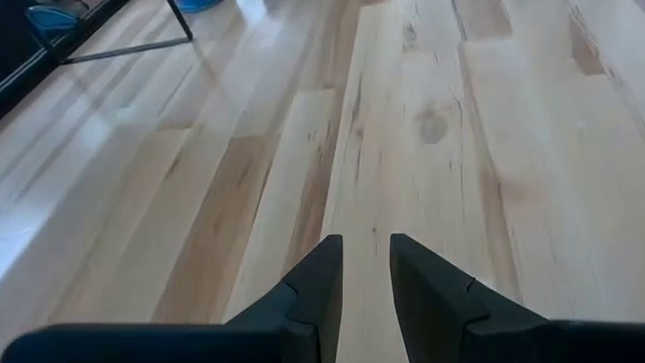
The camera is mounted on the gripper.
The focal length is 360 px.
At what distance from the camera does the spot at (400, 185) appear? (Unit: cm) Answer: 21.2 centimeters
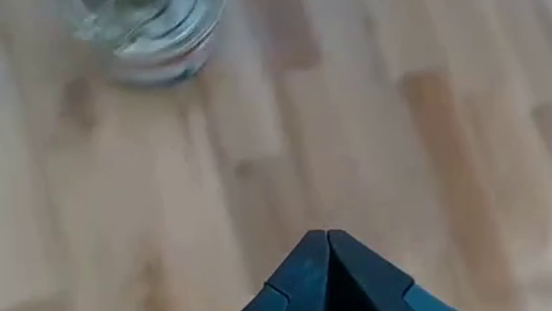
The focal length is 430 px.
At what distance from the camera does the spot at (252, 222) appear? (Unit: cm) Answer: 24.7 centimeters
